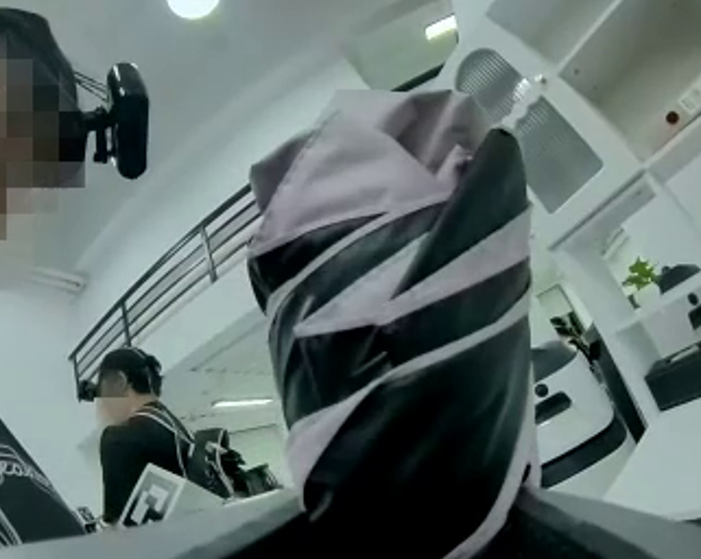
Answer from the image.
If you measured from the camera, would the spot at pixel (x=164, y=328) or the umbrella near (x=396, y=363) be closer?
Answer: the umbrella near (x=396, y=363)
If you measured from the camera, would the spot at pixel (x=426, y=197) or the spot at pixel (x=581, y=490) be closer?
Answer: the spot at pixel (x=426, y=197)
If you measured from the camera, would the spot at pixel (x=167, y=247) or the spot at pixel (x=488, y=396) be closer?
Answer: the spot at pixel (x=488, y=396)
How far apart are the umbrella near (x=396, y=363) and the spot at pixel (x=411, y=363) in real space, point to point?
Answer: around 0.004 m
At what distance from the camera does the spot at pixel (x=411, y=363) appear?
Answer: around 0.075 m
